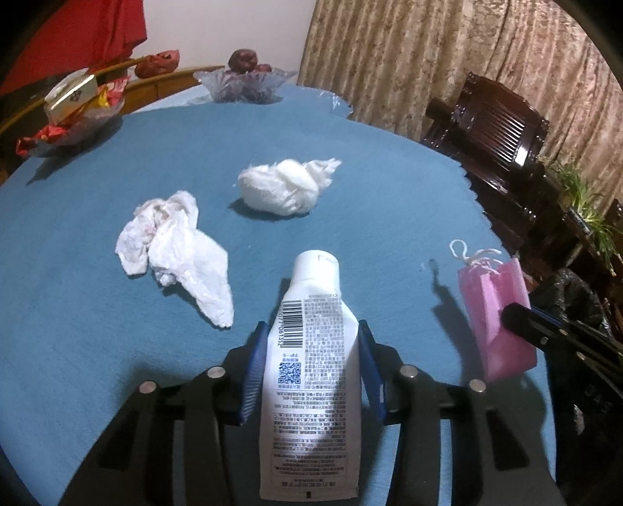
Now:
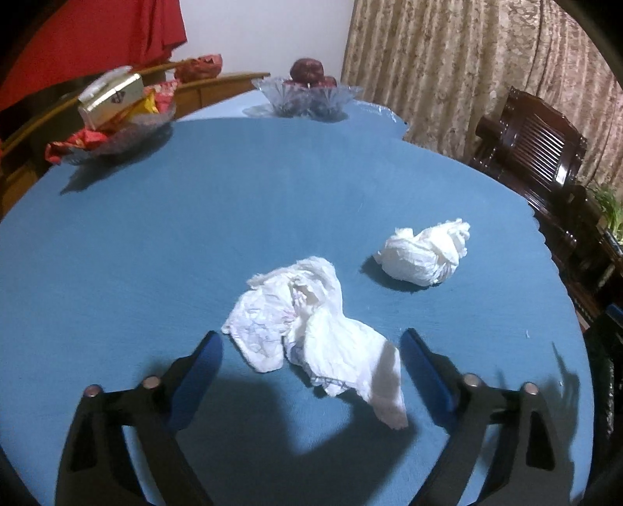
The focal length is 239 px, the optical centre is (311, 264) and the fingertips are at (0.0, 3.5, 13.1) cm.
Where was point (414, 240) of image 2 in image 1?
[263, 170]
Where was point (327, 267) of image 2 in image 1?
[187, 198]
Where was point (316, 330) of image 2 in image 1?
[161, 235]
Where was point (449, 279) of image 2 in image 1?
[317, 209]
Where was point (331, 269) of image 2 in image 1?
[191, 199]
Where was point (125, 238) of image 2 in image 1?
[70, 203]
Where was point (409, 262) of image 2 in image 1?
[254, 187]
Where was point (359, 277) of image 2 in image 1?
[226, 210]
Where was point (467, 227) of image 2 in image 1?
[337, 163]
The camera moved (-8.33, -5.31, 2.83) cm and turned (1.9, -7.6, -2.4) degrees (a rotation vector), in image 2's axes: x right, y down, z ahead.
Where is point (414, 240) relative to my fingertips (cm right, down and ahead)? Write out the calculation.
In image 1: (263, 170)
Lens distortion: too large to triangulate
Depth by eye ≈ 15.5 cm
Right of the camera ≈ 7.2 cm
Down from the camera ≈ -1.7 cm
Offset = (right, down, depth) - fingertips = (7.2, -1.7, 15.5) - (0.0, 3.5, 13.1) = (7.2, -5.2, 2.4) cm
Between the fingers? no
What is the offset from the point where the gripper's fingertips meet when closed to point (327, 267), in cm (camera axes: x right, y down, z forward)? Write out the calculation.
In image 1: (187, 198)
Lens distortion: too large to triangulate
Depth by eye ≈ 15.2 cm
Right of the camera = (x - centre x) · depth / focal length = (327 - 311) · 15.2 / 239 = 1.0 cm
Down from the camera = (y - centre y) · depth / focal length = (267 - 264) · 15.2 / 239 = 0.2 cm
Offset = (right, down, depth) - fingertips = (1.0, 0.2, 15.2) - (0.0, 3.5, 13.1) = (1.0, -3.3, 2.1) cm
Between the fingers? no
